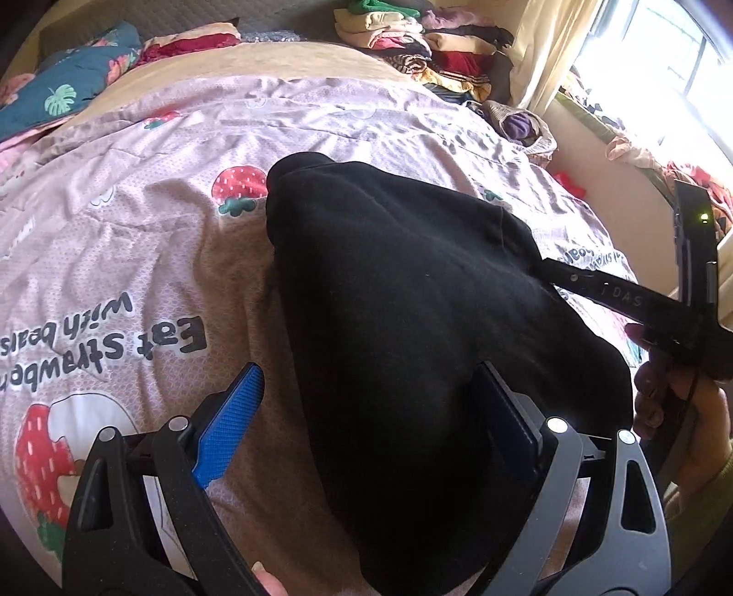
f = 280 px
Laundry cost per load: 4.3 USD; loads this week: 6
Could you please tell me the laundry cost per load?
4.3 USD

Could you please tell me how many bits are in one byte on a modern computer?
Eight bits

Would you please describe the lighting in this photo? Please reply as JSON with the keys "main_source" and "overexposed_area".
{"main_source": "daylight from the window", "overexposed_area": "the window at the upper right"}

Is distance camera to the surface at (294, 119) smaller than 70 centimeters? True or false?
true

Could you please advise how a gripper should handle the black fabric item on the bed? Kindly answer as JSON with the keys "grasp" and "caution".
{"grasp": "Pinch a fold or edge of the fabric and lift it slowly", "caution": "Avoid catching the bedsheet underneath"}

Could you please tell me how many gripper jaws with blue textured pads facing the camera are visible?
One

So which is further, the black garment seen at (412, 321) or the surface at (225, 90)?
the surface at (225, 90)

